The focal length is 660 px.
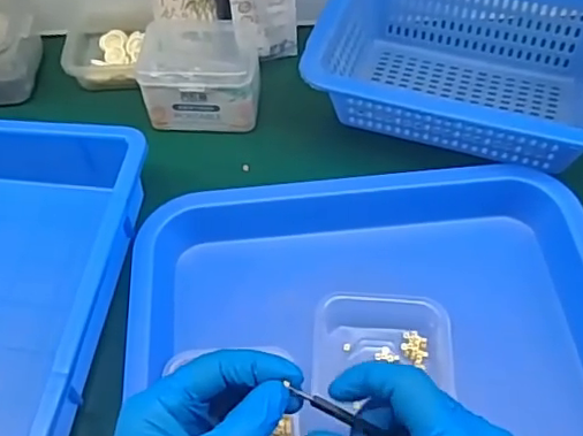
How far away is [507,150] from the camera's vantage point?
48.7 centimetres

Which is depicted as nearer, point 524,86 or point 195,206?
point 195,206

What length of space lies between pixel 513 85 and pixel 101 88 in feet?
1.150

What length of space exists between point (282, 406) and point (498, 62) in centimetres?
38.8

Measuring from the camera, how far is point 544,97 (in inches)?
21.50

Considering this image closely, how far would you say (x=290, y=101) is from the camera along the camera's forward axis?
0.593 m

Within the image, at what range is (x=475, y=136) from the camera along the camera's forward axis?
1.597 ft

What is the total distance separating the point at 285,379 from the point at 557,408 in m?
0.209

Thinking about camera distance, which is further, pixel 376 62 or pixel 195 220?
pixel 376 62

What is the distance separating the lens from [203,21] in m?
0.549

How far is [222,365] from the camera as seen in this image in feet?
0.982

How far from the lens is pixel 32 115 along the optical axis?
1.896 ft

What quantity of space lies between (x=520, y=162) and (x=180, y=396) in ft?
1.040

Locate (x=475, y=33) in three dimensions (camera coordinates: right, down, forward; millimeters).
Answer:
(154, -155, 563)

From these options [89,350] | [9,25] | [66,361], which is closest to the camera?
[66,361]

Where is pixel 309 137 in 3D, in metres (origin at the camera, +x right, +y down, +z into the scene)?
(0.016, -0.073, 0.596)

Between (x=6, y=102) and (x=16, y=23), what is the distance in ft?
0.229

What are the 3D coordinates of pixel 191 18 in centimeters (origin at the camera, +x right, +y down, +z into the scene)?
(-8.4, -16.8, 54.9)

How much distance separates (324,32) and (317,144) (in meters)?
0.121

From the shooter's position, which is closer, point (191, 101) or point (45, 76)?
point (191, 101)

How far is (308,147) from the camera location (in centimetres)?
59.7

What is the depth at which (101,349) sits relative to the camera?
1.438 feet

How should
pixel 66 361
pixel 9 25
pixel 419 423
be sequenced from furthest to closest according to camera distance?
pixel 9 25
pixel 66 361
pixel 419 423
